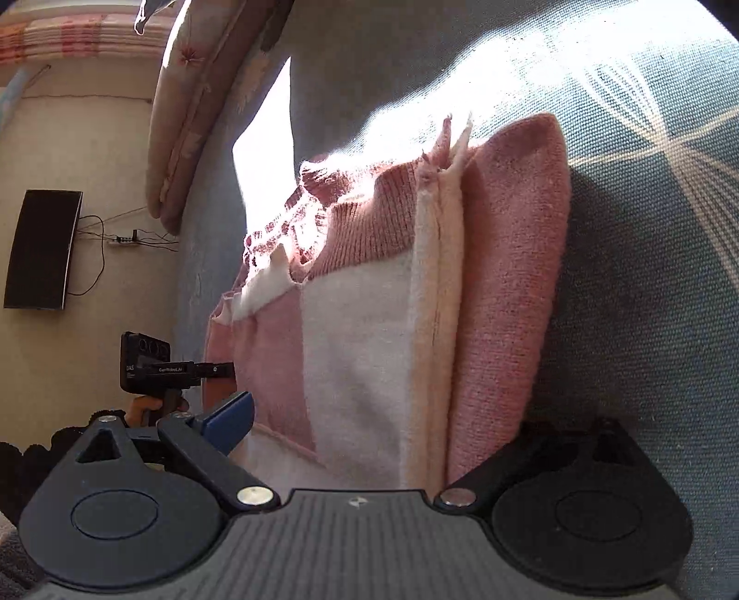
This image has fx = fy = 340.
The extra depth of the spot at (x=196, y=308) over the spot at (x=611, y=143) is 67 cm.
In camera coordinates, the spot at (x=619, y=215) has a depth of 9 cm.
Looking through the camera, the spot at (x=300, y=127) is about 29 cm away.
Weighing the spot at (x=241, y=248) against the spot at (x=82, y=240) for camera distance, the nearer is the spot at (x=241, y=248).
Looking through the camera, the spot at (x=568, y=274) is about 11 cm away.
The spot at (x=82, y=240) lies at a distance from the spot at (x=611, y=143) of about 232 cm.
